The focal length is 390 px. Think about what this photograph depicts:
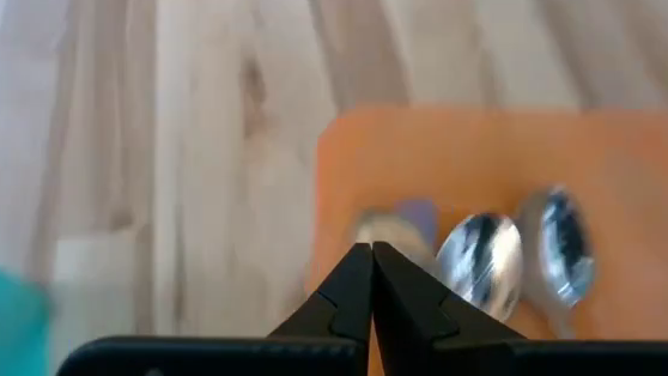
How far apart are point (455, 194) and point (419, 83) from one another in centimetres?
6.4

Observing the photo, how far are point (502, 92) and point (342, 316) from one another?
6.97 inches

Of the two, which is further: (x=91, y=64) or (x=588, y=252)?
(x=91, y=64)

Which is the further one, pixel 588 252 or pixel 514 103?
pixel 514 103

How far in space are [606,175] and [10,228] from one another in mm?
279

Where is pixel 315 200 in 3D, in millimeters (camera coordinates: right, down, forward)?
(-9, 6, 180)

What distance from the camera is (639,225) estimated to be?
0.173 metres

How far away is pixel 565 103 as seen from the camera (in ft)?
0.651

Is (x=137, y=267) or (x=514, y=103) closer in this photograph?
(x=137, y=267)

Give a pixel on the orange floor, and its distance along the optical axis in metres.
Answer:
(624,180), 0.181 metres

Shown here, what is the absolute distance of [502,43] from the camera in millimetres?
214

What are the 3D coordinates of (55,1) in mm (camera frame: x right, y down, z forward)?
(-164, -109, 230)

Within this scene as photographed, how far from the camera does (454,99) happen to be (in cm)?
20.0

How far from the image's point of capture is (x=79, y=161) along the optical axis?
19.0 cm

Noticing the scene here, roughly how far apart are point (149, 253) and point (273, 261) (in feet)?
0.183

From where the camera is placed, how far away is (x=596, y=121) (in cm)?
19.4

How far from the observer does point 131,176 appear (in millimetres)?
186

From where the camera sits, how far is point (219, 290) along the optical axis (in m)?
0.165
